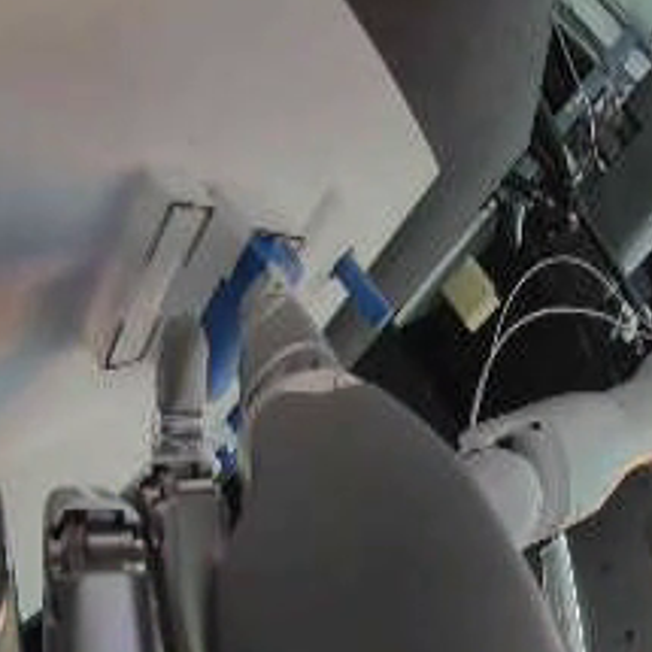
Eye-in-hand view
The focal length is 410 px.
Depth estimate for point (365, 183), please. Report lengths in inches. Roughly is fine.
About 9 inches.
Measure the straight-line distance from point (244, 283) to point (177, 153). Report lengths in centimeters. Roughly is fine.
About 4 centimeters.
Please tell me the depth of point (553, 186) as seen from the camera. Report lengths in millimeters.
About 712 millimeters.
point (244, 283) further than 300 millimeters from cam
No.
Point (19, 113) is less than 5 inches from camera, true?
Yes.
